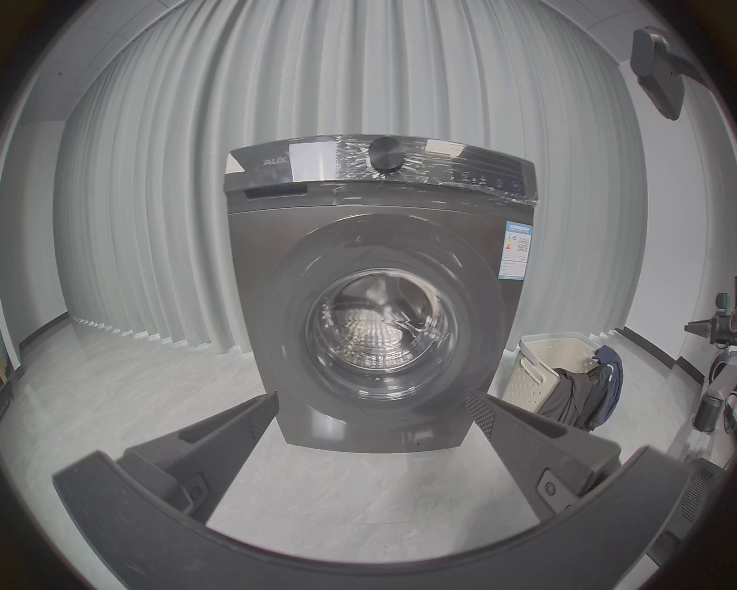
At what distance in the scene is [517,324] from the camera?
3.224 feet

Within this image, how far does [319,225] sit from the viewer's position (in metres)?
0.319

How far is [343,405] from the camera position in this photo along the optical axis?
44.2 cm

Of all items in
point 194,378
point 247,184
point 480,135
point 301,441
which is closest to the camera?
point 247,184

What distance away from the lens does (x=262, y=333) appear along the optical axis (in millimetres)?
369

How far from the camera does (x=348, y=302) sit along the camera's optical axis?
39.8 cm

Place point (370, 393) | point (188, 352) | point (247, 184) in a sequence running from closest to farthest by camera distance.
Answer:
1. point (247, 184)
2. point (370, 393)
3. point (188, 352)

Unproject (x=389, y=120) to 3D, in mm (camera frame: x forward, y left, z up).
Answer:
(643, -88, 703)

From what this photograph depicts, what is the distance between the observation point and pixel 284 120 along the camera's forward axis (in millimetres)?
659

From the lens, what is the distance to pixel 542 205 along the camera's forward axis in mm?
754

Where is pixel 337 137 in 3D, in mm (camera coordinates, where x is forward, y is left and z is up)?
(272, 49, 255)

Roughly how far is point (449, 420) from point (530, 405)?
11.65 inches

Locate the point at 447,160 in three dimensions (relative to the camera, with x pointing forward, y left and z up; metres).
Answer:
(0.275, -0.129, 0.219)

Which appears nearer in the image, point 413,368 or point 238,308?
point 413,368

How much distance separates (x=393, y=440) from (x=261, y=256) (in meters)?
0.595

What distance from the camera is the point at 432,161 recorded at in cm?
27.6

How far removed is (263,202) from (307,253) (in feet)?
0.411

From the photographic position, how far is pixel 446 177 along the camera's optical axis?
280 millimetres

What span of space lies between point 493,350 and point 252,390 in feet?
3.087

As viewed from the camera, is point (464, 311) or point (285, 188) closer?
point (285, 188)

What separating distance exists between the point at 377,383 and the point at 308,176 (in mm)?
456

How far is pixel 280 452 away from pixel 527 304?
1335 millimetres
